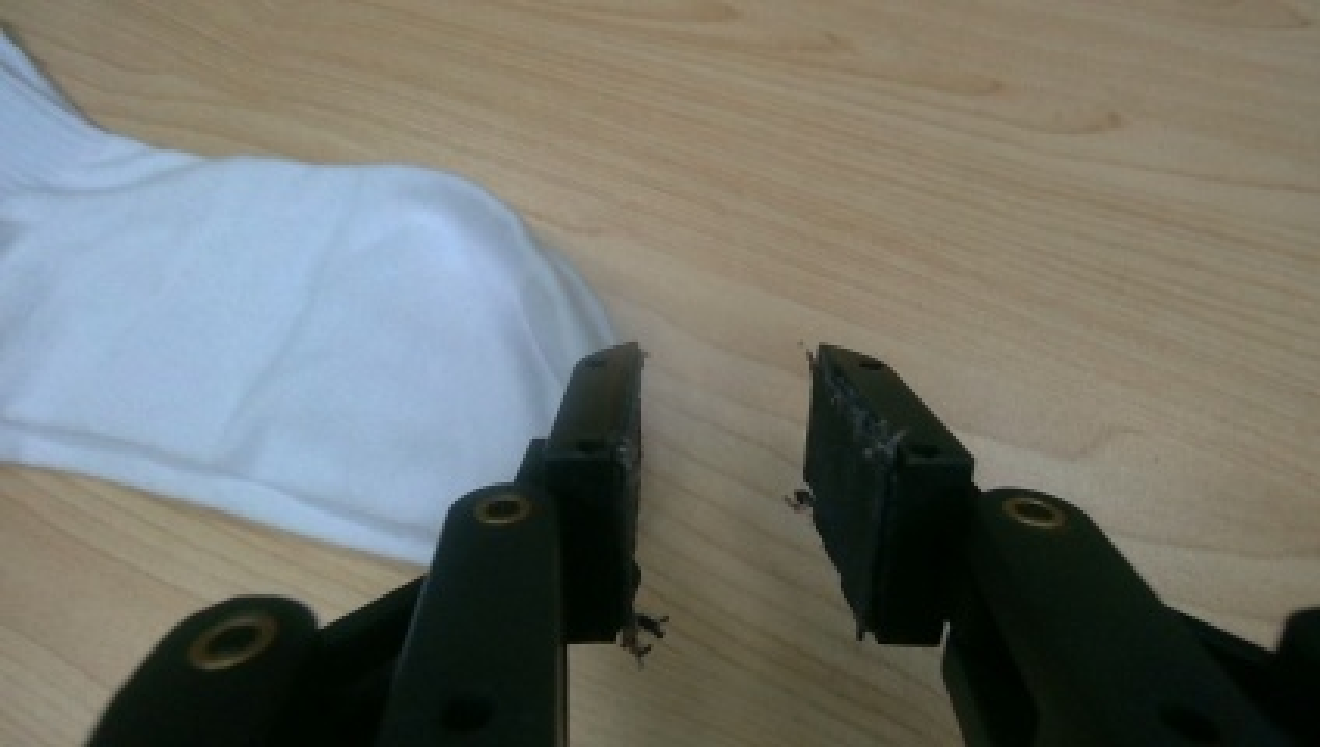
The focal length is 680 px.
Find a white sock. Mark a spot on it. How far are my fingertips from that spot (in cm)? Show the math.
Where the fingertips would meet: pixel (712, 412), depth ~ 11.2 cm
White sock: pixel (294, 331), depth ~ 16.9 cm
Forward = object depth - fingertip depth = 16.9 - 11.2 = 5.7 cm
Right of the fingertips ~ -10.0 cm
Down from the fingertips ~ -1.7 cm
Straight-line distance = sqrt(forward**2 + right**2 + down**2) = sqrt(5.7**2 + (-10.0)**2 + (-1.7)**2) = 11.6 cm
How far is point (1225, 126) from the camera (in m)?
0.192
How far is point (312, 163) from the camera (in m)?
0.183
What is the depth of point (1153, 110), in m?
0.195
